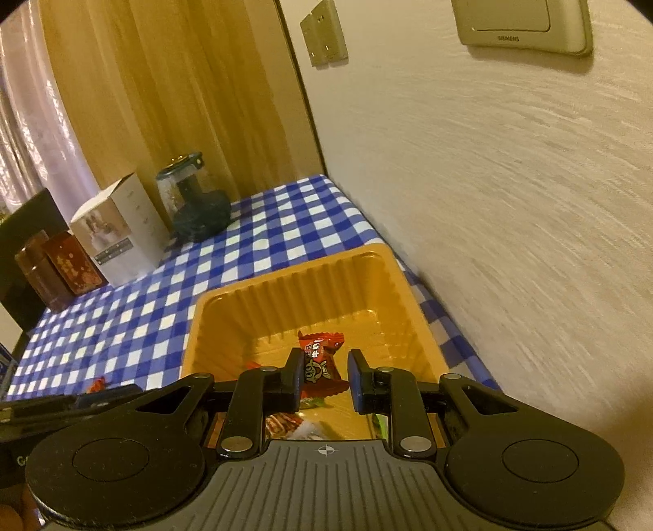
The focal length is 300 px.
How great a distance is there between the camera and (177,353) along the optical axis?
35.4 centimetres

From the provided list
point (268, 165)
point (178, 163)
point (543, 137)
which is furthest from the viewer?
point (268, 165)

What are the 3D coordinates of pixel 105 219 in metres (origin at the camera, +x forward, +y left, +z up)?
(0.450, 0.410, 0.118)

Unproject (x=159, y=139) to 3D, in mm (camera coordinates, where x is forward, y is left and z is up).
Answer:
(519, 348, 299)

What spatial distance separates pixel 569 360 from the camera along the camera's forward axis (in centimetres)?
13.2

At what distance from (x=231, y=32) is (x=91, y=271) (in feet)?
1.928

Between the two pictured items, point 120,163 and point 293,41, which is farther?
point 120,163

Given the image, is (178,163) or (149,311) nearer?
(149,311)

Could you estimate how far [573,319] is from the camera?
0.408ft

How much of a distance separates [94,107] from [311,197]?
1.730 feet

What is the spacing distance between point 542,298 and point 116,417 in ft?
0.667

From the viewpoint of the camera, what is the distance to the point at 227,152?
58.4cm

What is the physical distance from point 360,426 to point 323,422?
1.30 inches

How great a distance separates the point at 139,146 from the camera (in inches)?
20.14

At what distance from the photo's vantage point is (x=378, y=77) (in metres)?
0.240

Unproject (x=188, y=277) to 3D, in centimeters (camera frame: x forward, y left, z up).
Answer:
(48.4, 23.4, 0.9)

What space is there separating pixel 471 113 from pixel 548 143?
0.201 ft

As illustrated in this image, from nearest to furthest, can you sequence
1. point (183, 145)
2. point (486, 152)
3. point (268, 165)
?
point (486, 152)
point (183, 145)
point (268, 165)

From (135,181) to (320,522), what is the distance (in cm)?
67.6

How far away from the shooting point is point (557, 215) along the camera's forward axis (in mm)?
117

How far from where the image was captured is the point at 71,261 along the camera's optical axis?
507mm

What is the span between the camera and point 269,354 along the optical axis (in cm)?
31.8

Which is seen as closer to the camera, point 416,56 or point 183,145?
point 416,56
